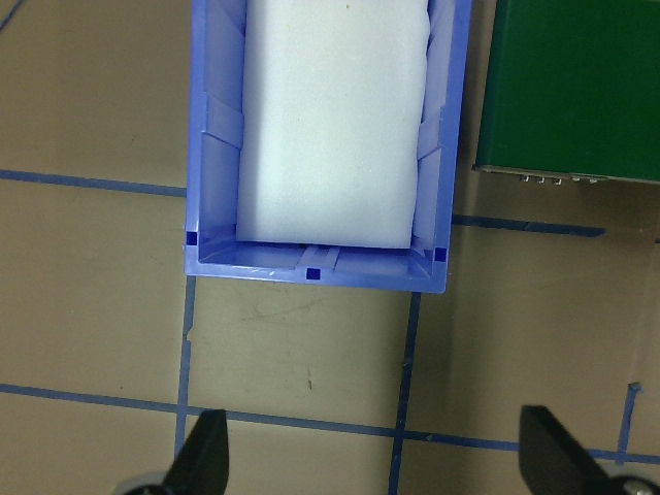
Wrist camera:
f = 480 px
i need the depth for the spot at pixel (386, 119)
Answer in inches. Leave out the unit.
18
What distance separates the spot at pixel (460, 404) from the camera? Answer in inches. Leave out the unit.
20
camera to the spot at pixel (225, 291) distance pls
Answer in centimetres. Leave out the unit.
51
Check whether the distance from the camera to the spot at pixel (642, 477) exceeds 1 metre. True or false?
false
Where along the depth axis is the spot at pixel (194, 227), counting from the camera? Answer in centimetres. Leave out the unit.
36
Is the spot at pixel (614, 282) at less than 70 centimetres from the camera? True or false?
true
